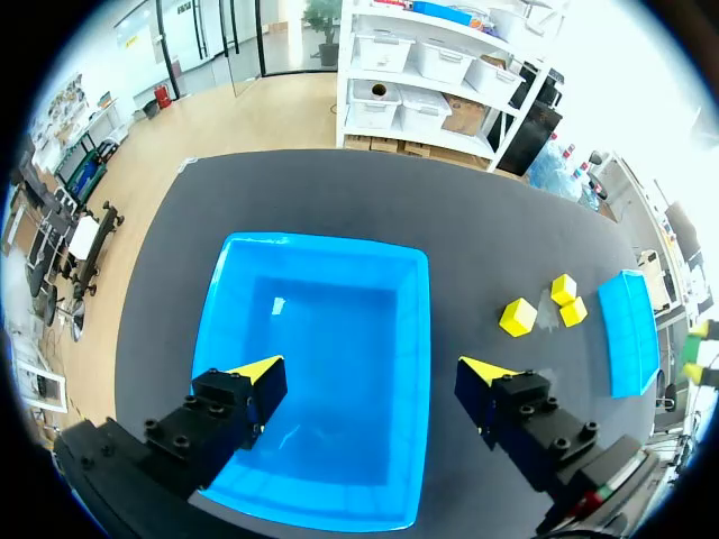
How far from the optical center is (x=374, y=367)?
21.4 centimetres

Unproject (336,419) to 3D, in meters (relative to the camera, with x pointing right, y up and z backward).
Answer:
(-0.031, -0.135, -0.190)

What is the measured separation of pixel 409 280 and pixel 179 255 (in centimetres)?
28.9

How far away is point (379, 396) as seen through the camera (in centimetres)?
20.3

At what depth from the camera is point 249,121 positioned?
1.467 m

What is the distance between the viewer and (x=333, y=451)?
0.576 ft

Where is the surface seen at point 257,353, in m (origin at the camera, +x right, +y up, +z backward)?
(-0.110, -0.077, -0.205)

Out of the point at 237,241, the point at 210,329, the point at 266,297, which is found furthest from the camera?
the point at 266,297

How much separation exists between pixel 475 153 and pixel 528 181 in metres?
0.582

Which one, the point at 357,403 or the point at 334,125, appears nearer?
the point at 357,403

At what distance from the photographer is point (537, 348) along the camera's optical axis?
0.239 metres

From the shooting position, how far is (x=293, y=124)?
147.7 cm

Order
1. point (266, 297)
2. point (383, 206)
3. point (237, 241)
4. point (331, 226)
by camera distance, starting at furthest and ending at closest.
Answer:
point (383, 206) → point (331, 226) → point (266, 297) → point (237, 241)

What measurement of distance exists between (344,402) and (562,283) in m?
0.327

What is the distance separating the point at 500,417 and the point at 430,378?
0.540 feet

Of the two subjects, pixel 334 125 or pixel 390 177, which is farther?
pixel 334 125

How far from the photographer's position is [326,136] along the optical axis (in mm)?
1436

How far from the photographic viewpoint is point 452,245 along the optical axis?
28.3 centimetres

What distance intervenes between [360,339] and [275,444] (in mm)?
139

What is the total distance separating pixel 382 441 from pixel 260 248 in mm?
211

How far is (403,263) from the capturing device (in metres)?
0.194

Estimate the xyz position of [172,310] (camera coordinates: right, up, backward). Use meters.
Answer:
(-0.237, -0.043, -0.208)

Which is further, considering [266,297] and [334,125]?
[334,125]
